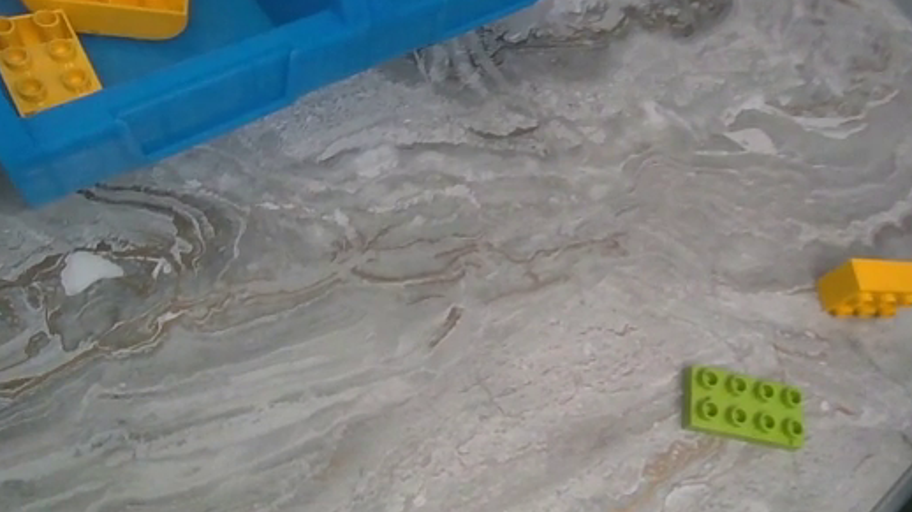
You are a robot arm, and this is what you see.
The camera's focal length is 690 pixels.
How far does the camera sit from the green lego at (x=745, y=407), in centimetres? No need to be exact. Approximately 34 centimetres
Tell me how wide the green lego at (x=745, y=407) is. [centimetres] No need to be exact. Approximately 3 centimetres
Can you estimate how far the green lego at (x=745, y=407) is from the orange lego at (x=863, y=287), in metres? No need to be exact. Approximately 0.10 metres
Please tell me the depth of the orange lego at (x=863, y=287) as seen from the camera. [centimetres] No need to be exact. Approximately 37 centimetres
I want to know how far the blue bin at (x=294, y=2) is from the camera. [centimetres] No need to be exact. Approximately 33 centimetres
